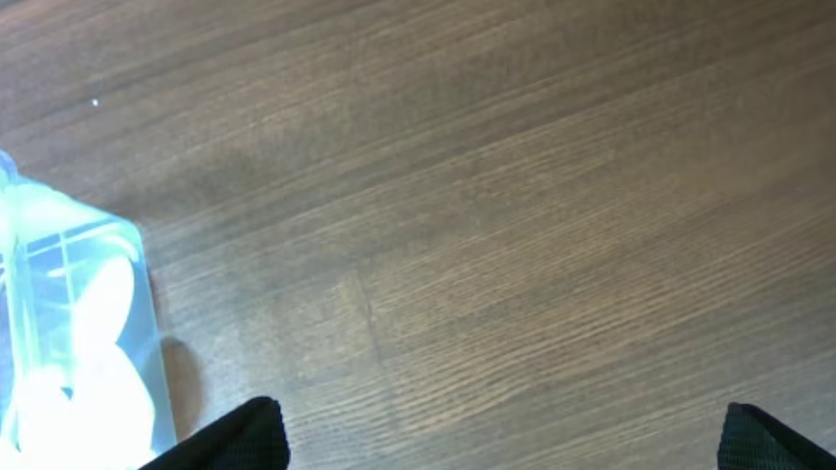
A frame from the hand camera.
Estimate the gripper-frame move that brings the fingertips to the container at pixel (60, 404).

25.0 cm left; 15.4 cm down; 17.0 cm forward

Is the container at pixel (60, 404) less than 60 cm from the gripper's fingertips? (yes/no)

yes

